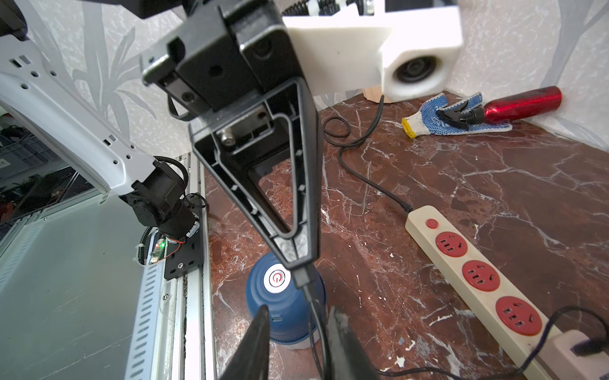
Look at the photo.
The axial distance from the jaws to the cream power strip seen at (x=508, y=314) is 9.1 centimeters.
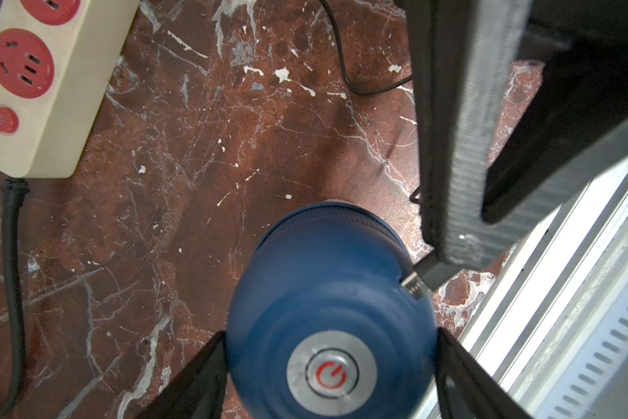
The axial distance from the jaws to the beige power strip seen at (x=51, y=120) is 9.7 centimeters.
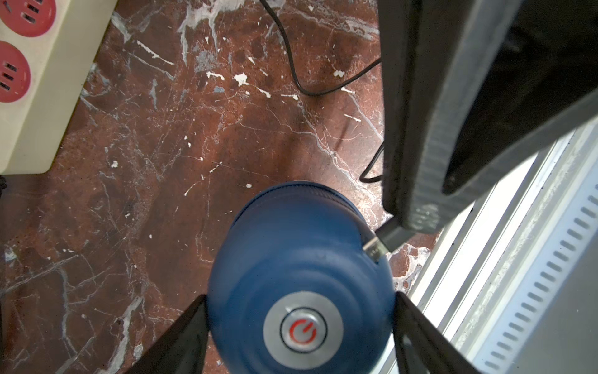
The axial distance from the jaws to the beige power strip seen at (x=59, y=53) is 10.7 centimeters.
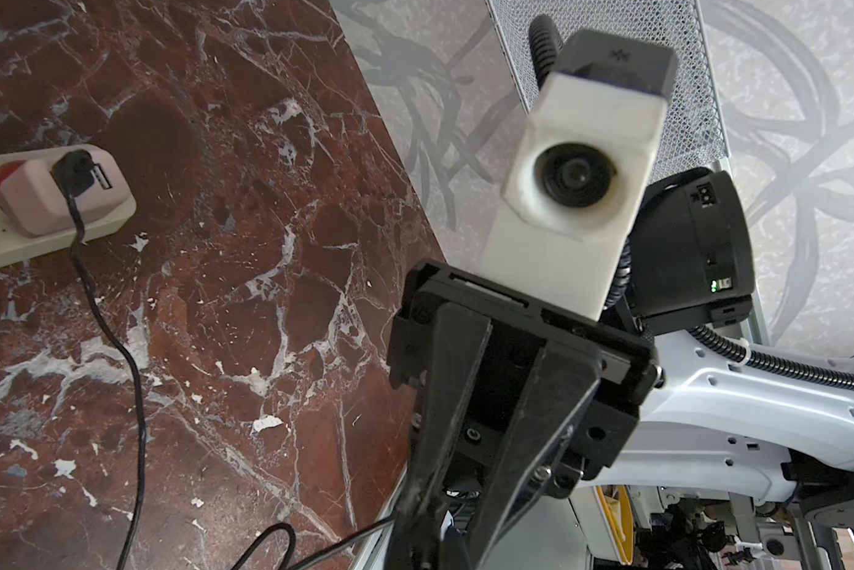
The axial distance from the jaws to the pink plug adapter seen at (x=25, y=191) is 13.8 centimeters.
